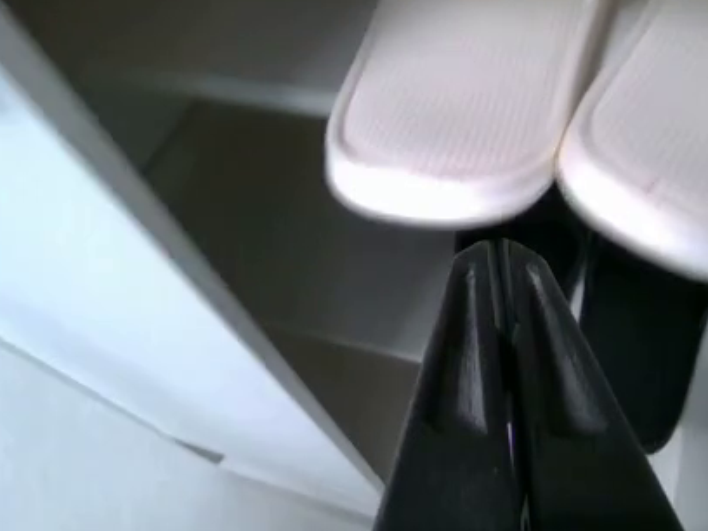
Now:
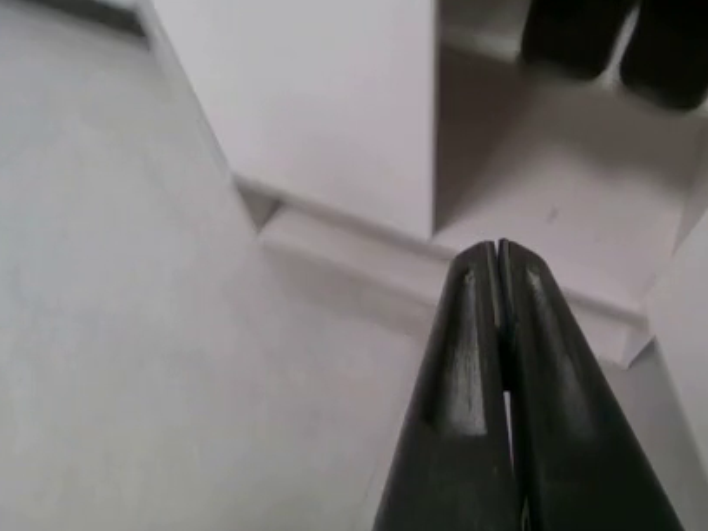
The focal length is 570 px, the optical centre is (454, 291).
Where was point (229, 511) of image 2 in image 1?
out of view
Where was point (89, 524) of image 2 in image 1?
out of view
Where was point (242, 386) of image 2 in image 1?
out of view
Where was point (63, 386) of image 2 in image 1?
out of view
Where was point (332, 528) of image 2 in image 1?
out of view
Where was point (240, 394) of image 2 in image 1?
out of view
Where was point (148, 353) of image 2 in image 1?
out of view
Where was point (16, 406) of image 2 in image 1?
out of view
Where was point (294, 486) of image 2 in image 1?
out of view
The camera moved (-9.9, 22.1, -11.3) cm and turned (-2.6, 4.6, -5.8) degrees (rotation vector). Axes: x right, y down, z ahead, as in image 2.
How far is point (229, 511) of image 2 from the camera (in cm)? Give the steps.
Match in image 1: out of view, so can't triangulate
Estimated depth ≈ 71.8 cm
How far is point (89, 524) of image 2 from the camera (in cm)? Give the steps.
Match in image 1: out of view, so can't triangulate
Estimated depth ≈ 71.7 cm
